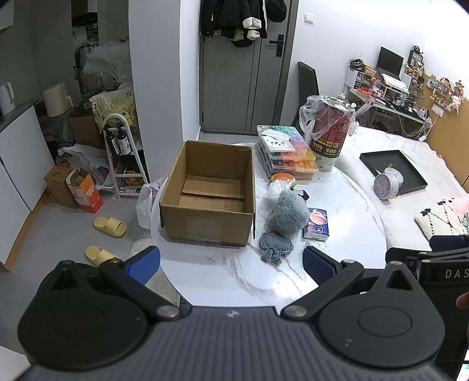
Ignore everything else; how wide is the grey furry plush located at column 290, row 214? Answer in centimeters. 6.8cm
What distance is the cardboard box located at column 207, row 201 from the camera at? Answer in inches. 18.9in
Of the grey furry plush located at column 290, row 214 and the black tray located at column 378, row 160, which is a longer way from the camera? The black tray
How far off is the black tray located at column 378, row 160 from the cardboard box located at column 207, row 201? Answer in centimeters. 121.6cm
